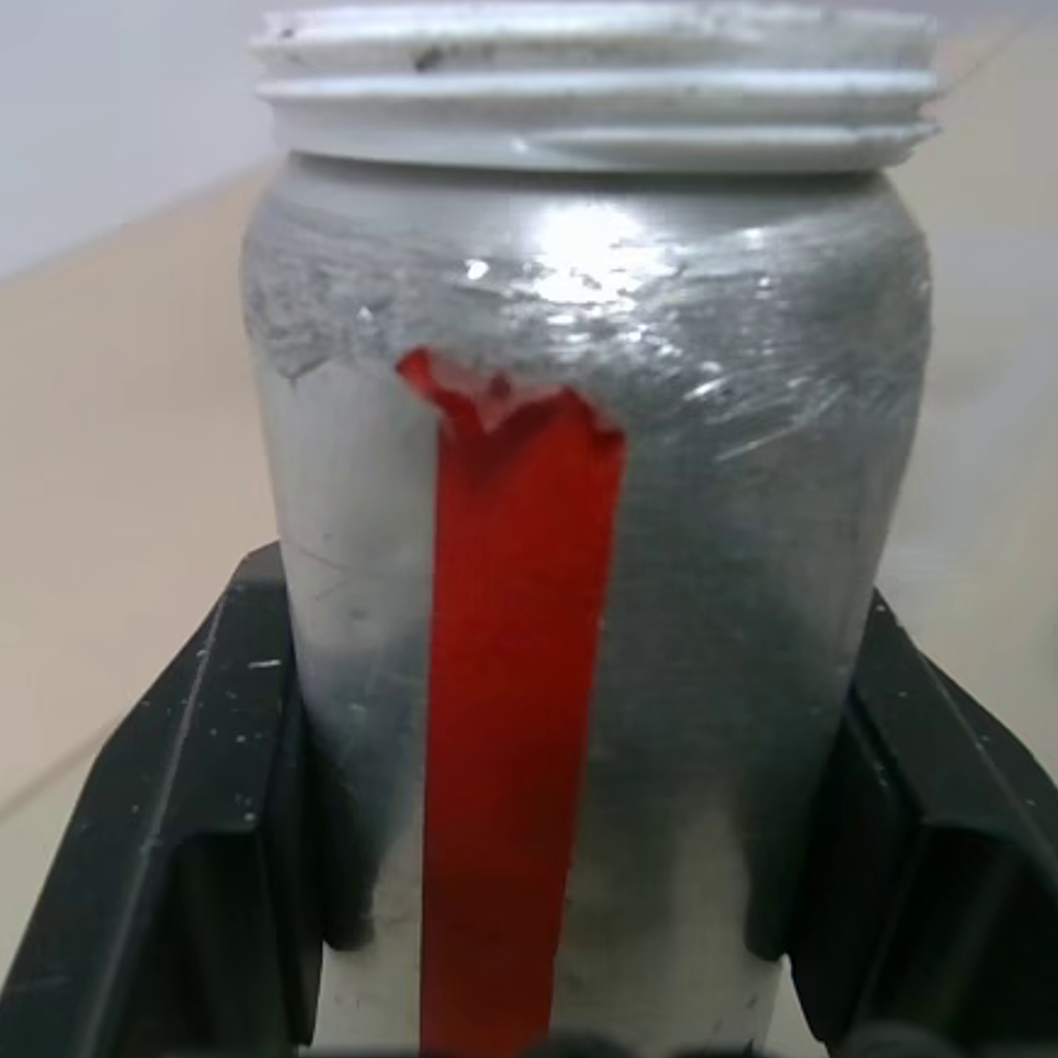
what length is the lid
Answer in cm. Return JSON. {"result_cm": 4.0}
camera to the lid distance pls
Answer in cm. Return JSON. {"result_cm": 5.3}
